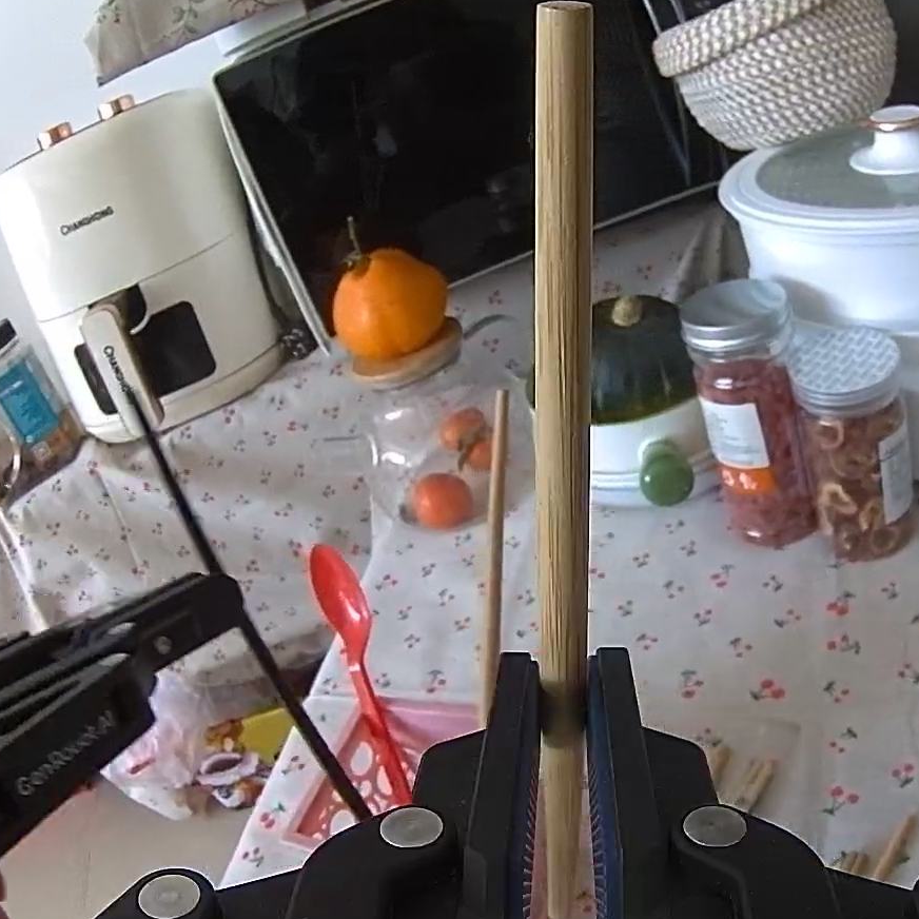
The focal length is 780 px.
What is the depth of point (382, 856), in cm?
7.4
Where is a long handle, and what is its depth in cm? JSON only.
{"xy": [561, 21], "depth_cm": 8.6}
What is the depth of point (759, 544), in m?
0.457
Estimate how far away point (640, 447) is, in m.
0.470
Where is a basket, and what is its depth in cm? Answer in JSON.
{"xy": [795, 59], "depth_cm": 42.9}
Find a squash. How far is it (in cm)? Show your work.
Location: (391, 296)
Edges: (377, 361), (401, 250)
Size in the image = √((401 − 377)² + (361 − 250)²) = 114 px
Real size ≈ 7.6 cm
Depth = focal length × real size ÷ size in the image = 780 × 7.6 ÷ 114 = 52.0 cm
